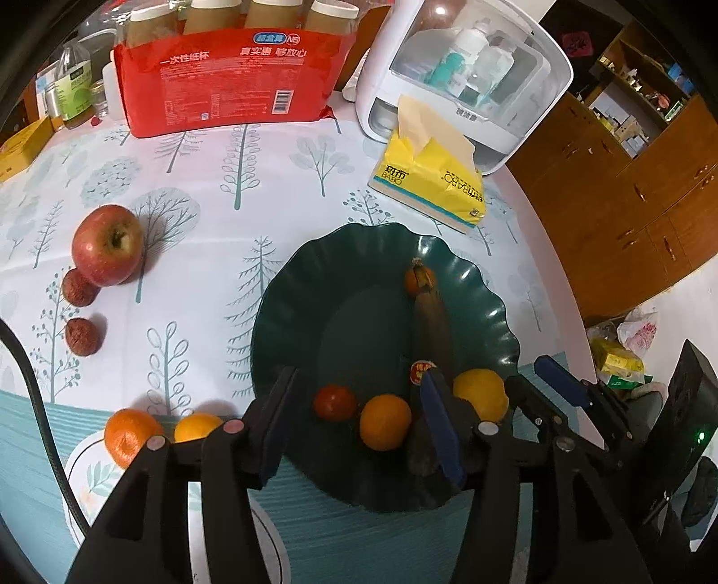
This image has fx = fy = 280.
Pick the nearer of the surface at <550, 191> and the surface at <149, 185>. Tell me briefly.
Should be the surface at <149, 185>.
What's the z-distance of the surface at <469, 505> from the camera? Tell me briefly.
Close to 18.9 cm.
Please report the distance between the lens and the surface at <325, 326>. Tell me briefly.
Depth: 21.2 cm.
